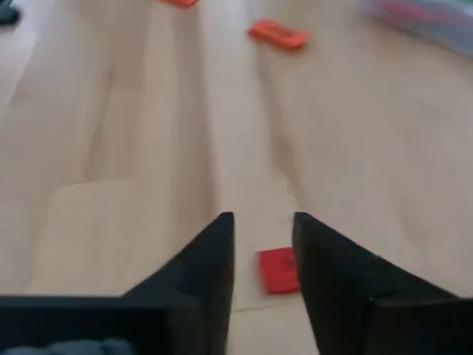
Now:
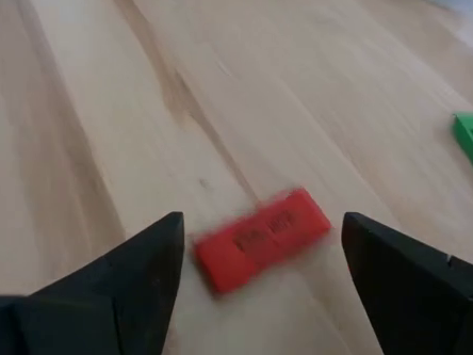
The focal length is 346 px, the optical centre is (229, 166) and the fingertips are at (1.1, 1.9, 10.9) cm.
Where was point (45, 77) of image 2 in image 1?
[200, 128]
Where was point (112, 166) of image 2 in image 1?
[225, 195]
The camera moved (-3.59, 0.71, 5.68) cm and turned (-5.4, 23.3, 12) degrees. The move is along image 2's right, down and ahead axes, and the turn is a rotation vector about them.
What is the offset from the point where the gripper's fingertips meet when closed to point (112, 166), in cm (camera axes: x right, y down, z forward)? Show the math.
In image 1: (225, 195)
Lens distortion: small
With the camera's turn undone = (225, 195) rotated by (5.4, -23.3, -12) degrees = (80, 179)
Shift in x = 80 − 112 = -32 px
Pixels from centre = 80 − 229 = -149 px
Depth = (focal length × move right − pixels from centre × move ahead) ÷ shift = (346 × (-3.59) − (-149) × 5.68) ÷ (-32) = (-1242.14 − (-846.32)) ÷ (-32) = -395.82 ÷ (-32) = 12.4 cm
Right of the camera = (x − centre x) × depth ÷ focal length = (112 − 229) × 12.4 ÷ 346 = -4.2 cm
Down from the camera = (y − centre y) × depth ÷ focal length = (166 − 166) × 12.4 ÷ 346 = 0.0 cm
Offset = (right, down, depth) − fingertips = (-4.2, 0.0, 12.4) − (1.1, 1.9, 10.9) = (-5.3, -1.9, 1.5) cm
If I closed now, would that point be between the fingertips? no
